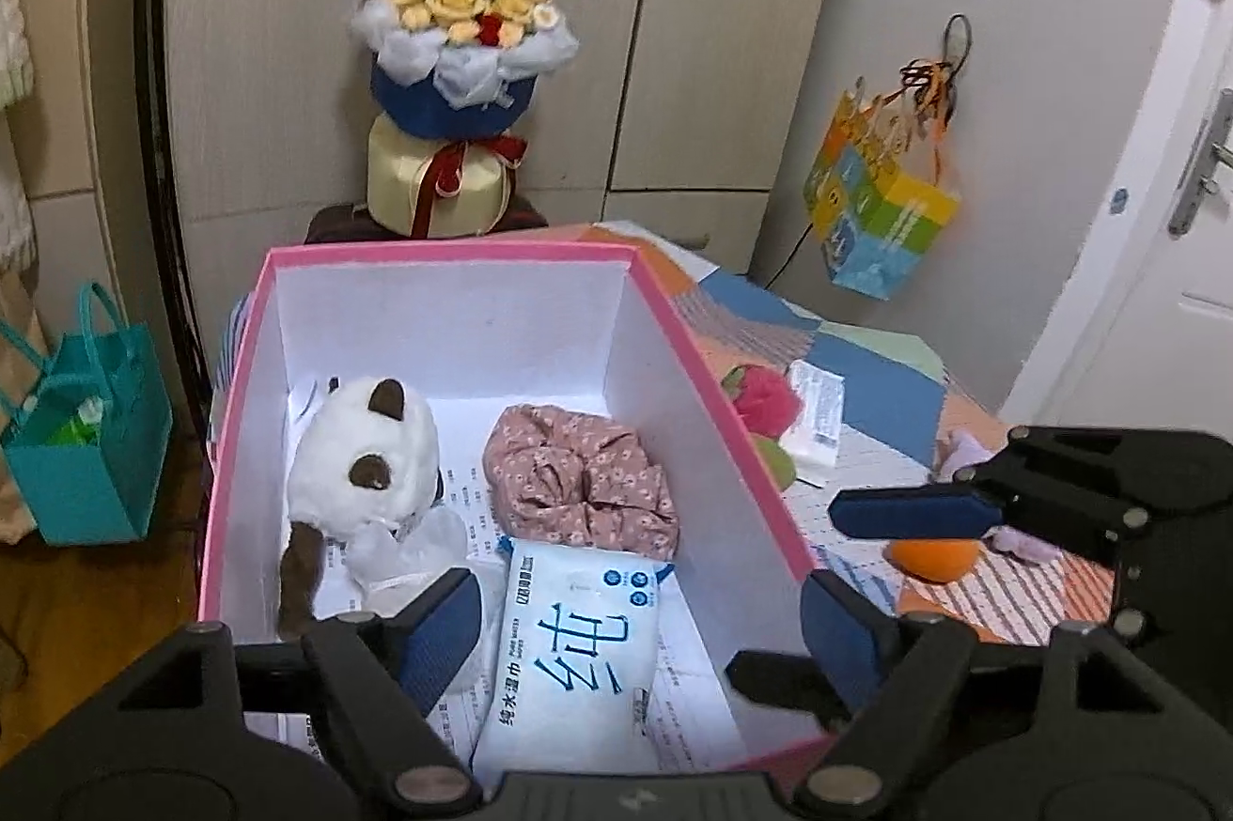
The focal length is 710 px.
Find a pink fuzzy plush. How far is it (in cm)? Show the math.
Position in the image: (764, 400)
Opposite edges: (740, 366), (785, 430)
Size in pixels = sqrt((785 - 740)^2 + (430 - 366)^2) = 78 px
Real size: about 5.0 cm
Depth = focal length * real size / size in pixels = 710 * 5.0 / 78 = 45.5 cm
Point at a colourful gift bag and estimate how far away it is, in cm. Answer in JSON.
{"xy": [873, 213], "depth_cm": 85.9}
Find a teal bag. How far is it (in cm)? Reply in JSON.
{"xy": [74, 421], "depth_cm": 78.4}
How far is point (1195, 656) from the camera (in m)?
0.11
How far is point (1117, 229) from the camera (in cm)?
68.1
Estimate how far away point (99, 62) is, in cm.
74.2
